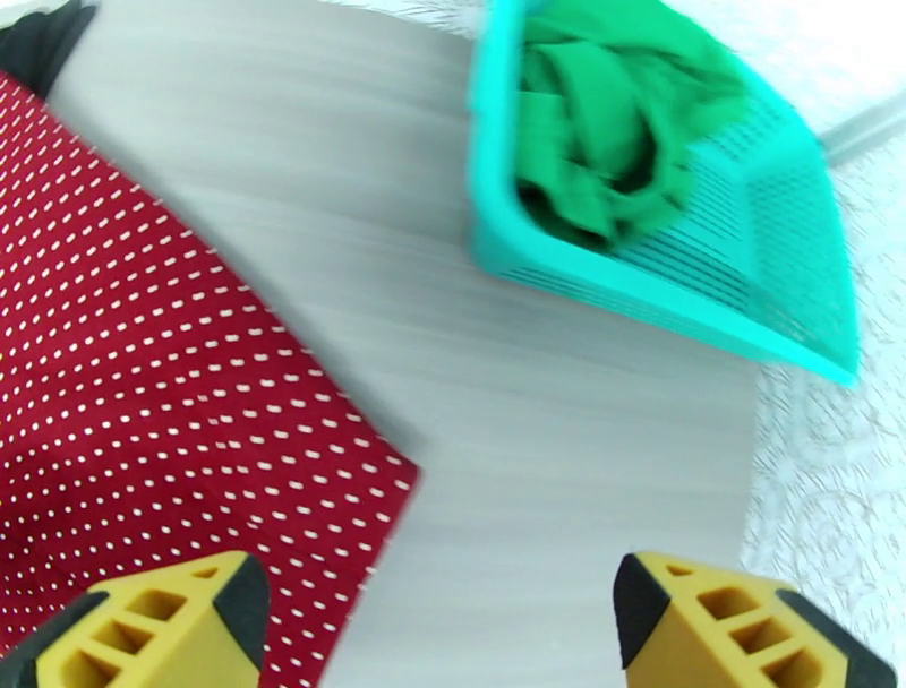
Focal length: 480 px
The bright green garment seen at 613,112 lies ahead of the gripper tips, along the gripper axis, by 23.4 centimeters.
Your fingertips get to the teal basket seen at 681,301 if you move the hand 10.1 centimeters right, 1.5 centimeters up and 12.3 centimeters forward.
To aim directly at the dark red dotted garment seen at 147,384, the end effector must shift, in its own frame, down.
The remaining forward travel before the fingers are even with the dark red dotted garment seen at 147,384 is 11.4 centimeters.
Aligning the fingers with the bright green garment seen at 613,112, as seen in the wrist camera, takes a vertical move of 9.8 centimeters up.
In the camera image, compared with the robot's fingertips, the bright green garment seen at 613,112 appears higher.
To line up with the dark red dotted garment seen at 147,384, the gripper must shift left.
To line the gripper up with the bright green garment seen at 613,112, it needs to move 10.0 centimeters right.
